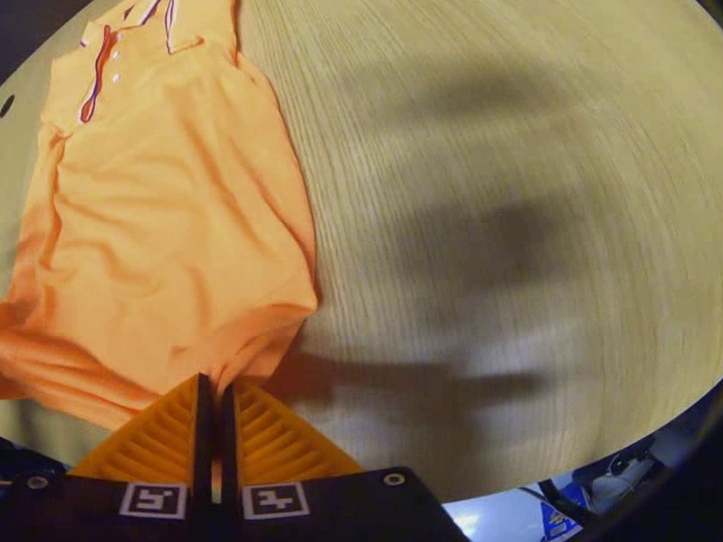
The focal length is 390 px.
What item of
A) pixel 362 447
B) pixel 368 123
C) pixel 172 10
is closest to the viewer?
pixel 362 447

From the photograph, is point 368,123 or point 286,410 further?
point 368,123

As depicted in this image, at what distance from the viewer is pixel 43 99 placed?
1.091ft

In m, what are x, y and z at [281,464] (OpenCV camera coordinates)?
(-0.016, 0.063, 0.095)

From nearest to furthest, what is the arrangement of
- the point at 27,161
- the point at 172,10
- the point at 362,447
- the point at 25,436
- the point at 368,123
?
the point at 362,447 < the point at 368,123 < the point at 25,436 < the point at 172,10 < the point at 27,161

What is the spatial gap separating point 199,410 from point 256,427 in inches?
0.85

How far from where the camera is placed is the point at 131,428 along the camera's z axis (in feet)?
0.312

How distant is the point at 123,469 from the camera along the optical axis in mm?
76

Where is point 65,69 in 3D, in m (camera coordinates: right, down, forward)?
(-0.347, -0.290, 0.301)

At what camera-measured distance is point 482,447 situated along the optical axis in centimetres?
15.5

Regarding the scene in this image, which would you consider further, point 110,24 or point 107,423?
point 110,24

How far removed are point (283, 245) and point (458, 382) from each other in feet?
0.378

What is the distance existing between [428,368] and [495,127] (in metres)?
0.133

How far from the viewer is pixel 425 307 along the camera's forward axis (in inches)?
6.83

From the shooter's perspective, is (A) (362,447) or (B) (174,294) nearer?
(A) (362,447)

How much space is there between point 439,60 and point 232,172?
0.147 metres

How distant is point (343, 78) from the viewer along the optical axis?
204 mm

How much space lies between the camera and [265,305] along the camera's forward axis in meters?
0.184

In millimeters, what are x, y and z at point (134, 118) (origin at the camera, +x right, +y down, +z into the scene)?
(-173, -138, 238)

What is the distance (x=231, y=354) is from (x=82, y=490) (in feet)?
0.327

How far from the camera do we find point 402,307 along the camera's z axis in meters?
0.176

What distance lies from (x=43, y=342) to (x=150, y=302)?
0.097 metres

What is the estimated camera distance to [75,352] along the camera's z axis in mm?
194
